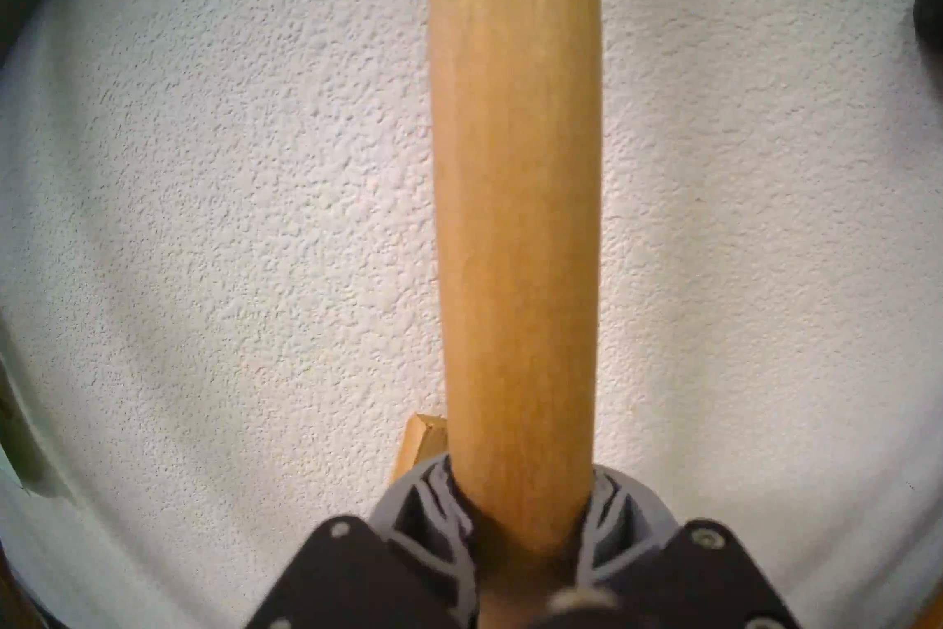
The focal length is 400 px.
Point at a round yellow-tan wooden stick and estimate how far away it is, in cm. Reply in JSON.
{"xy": [513, 9], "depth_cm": 6.4}
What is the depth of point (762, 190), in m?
0.14
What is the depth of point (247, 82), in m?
0.12
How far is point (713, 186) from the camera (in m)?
0.14
